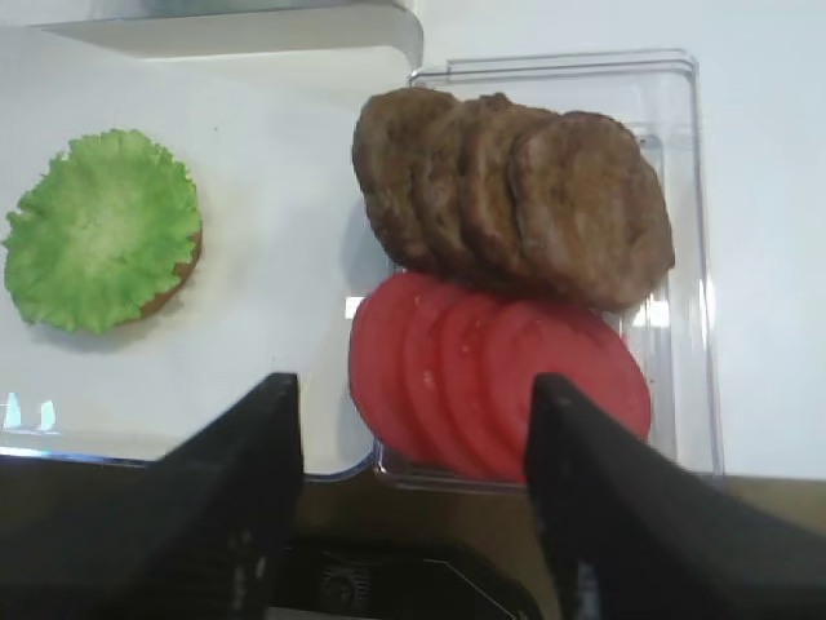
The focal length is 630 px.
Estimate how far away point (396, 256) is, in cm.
26.9
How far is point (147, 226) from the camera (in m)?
0.341
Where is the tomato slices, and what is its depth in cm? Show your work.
Position in the image: (497, 389)
Edges: (478, 479), (518, 300)
Size in pixels = √((518 - 478)² + (479 - 300)²) = 183 px
True size ≈ 7.8 cm
Depth = focal length × true size / size in pixels = 630 × 7.8 / 183 = 26.9 cm
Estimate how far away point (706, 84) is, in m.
0.329
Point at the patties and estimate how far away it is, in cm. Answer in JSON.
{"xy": [522, 198], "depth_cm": 25.8}
